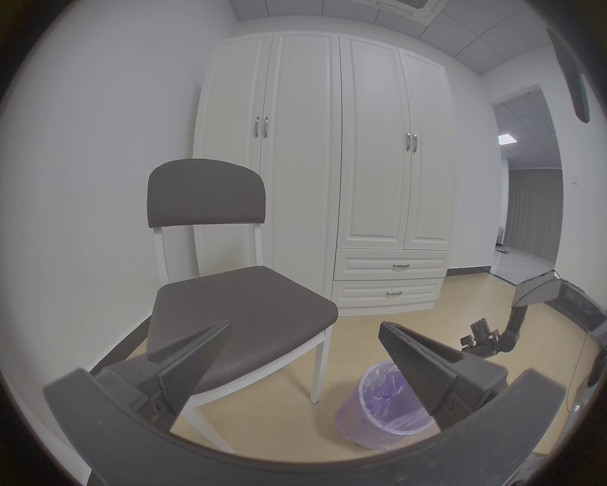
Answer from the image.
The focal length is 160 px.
Which is more close to camera, point (x=213, y=347) or point (x=334, y=285)? Reply in plain English.
Measured from the camera, the closer of point (x=213, y=347) and point (x=334, y=285) is point (x=213, y=347).

Point (x=328, y=268): how much farther than point (x=174, y=193)? Reply in plain English.
The depth of point (x=328, y=268) exceeds that of point (x=174, y=193) by 49.7 centimeters.

Estimate depth: point (x=252, y=165). Reply in plain English.
From the viewpoint of this photo, point (x=252, y=165) is 74.6 centimeters away.

does point (x=268, y=117) sit further than 200 centimeters away from the lens
No

